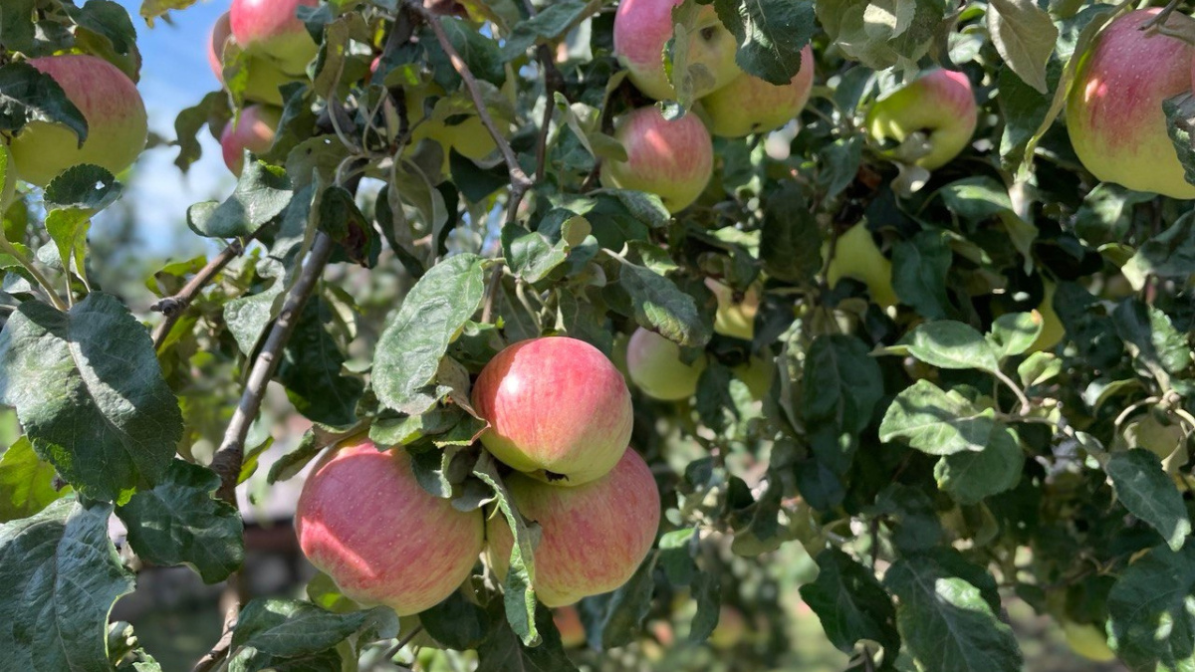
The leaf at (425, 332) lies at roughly 610 mm from the camera.
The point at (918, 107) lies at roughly 819 mm from the camera.
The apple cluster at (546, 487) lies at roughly 672 mm from the camera.
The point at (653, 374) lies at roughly 956 mm from the camera.
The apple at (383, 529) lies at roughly 649 mm from the camera.
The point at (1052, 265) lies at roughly 839 mm from the camera.
